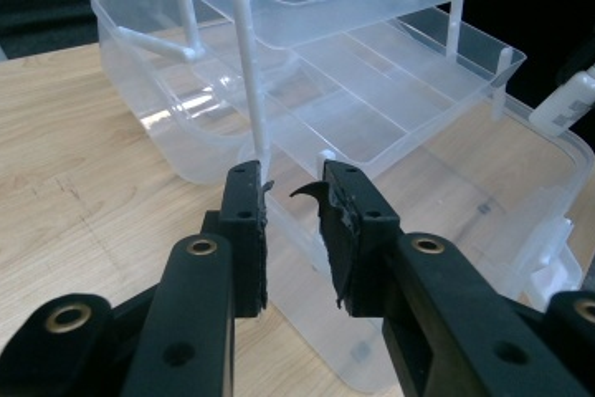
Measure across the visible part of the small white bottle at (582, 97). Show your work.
True size ≈ 2.9 cm
Endpoints: (568, 81), (591, 108)
Size in the image = √((591 - 568)² + (108 - 81)²) = 35 px
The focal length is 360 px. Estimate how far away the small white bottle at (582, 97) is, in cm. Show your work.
Distance = focal length · true size / size in the image = 360 · 2.9 / 35 = 29.8 cm
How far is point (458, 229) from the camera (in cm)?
38.7
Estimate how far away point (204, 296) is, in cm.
6.2
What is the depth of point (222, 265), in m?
0.070
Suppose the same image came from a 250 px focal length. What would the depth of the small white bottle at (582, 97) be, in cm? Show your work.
Distance = focal length · true size / size in the image = 250 · 2.9 / 35 = 20.7 cm
